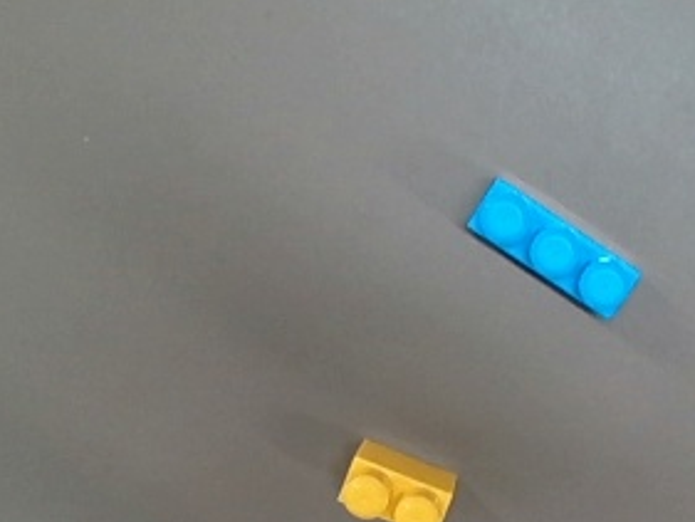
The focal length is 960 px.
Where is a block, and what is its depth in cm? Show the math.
Location: (513, 221)
Opposite edges: (483, 202), (627, 298)
Apparent size = √((627 - 483)² + (298 - 202)²) = 173 px
Actual size ≈ 9.2 cm
Distance = focal length × actual size / apparent size = 960 × 9.2 / 173 = 51.1 cm
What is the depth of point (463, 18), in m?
0.53
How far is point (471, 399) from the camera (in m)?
0.59
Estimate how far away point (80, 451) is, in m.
0.62
